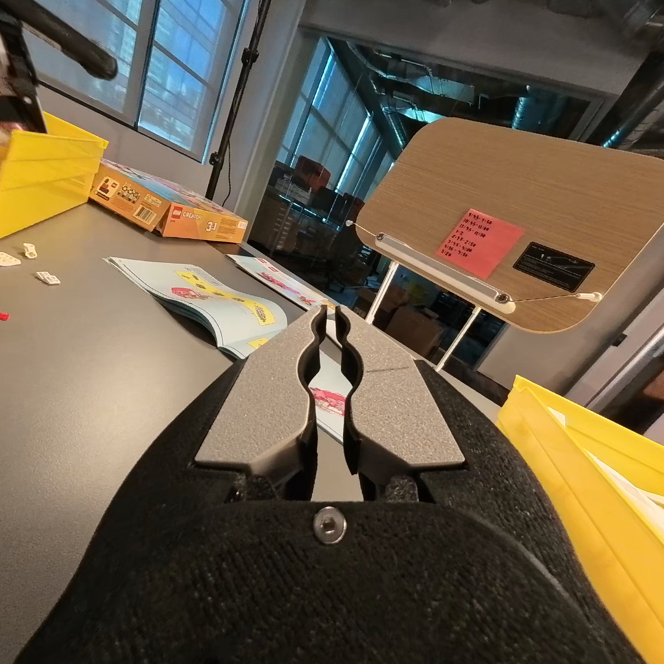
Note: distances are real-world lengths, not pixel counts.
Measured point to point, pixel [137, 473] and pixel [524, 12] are 11 ft apart.
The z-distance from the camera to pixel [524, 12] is 7 ft.
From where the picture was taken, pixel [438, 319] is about 13 ft away.
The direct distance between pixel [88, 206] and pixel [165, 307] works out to 1 ft.
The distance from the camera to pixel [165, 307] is 1 ft.
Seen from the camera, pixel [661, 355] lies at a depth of 7 ft.
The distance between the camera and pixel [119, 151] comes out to 8 ft.
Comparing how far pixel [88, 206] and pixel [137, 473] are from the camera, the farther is pixel [88, 206].
